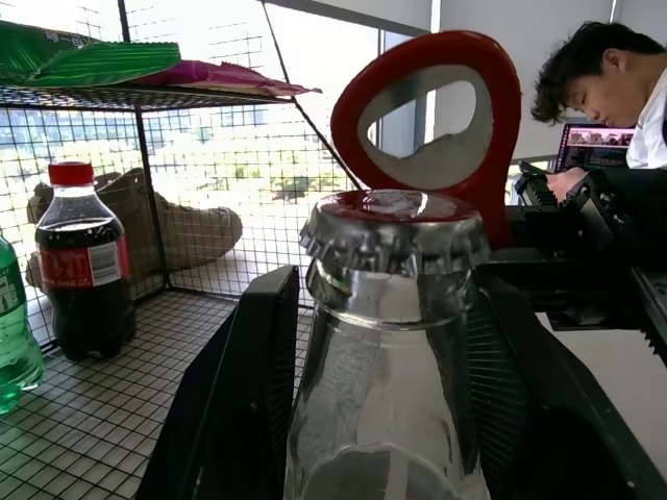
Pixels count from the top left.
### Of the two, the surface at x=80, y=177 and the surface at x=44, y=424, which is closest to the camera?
The surface at x=44, y=424 is nearer.

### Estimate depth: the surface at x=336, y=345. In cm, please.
8.3 cm.

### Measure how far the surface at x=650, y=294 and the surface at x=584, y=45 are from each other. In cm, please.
About 117.4 cm.

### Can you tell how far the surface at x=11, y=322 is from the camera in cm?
It's roughly 26.8 cm from the lens.

